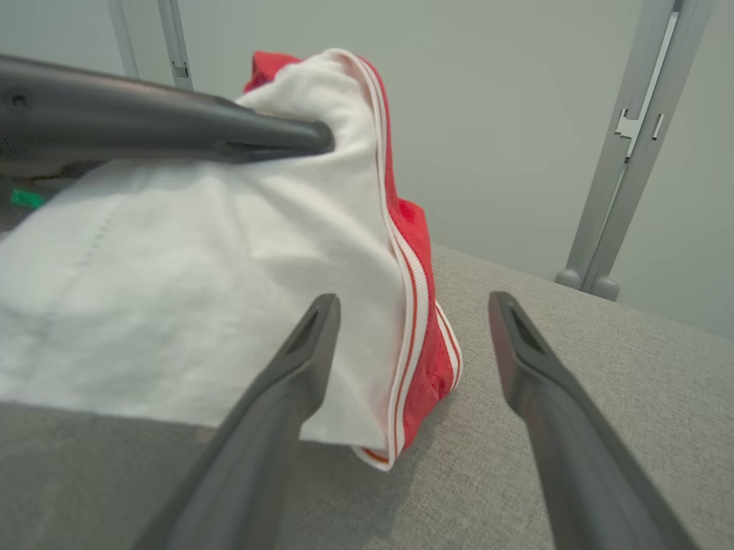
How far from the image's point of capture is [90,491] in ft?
0.592

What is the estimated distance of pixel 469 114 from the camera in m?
0.571

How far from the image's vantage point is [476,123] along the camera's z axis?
0.570m

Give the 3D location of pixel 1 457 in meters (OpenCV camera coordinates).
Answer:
(-0.184, 0.092, 0.197)

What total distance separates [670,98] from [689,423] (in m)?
0.439

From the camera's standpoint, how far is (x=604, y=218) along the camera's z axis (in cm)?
53.1

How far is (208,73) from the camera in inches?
31.92

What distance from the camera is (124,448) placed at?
199 millimetres

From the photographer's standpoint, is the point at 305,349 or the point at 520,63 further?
the point at 520,63

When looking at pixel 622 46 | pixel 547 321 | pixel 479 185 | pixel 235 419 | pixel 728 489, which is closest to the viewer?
pixel 235 419

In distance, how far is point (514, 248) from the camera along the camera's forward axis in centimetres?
62.2

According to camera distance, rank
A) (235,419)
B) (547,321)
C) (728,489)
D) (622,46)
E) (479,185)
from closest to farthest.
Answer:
1. (235,419)
2. (728,489)
3. (547,321)
4. (622,46)
5. (479,185)

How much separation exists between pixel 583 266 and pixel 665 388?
15.89 inches

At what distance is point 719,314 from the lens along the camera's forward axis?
0.502 metres

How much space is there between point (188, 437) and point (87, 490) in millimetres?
46

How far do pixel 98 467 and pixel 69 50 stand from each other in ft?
2.889

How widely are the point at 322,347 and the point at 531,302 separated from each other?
25.4cm

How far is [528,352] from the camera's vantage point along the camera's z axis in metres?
0.081

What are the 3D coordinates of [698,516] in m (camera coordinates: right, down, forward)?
(0.150, 0.110, 0.154)

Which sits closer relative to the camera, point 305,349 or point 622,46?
point 305,349

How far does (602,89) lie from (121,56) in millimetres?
901

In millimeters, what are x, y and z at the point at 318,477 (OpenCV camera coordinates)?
(-22, 95, 179)
